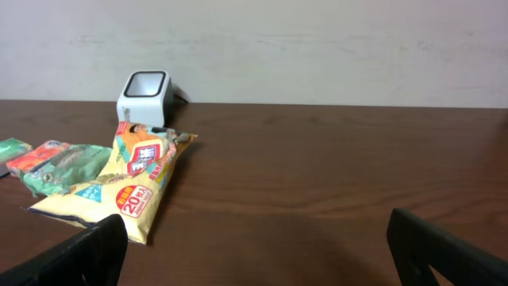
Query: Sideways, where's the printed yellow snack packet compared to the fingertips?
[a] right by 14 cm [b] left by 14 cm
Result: b
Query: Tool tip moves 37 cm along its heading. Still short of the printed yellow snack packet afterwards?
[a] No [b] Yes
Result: a
